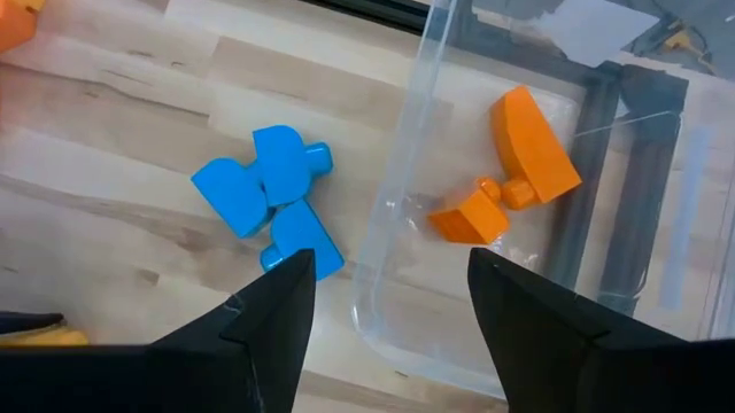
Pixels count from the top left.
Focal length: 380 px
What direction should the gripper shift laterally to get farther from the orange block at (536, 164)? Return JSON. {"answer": "left"}
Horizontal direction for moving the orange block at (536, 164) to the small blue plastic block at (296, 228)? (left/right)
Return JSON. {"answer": "left"}
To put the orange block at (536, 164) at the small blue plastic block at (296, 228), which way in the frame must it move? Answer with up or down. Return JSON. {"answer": "down"}
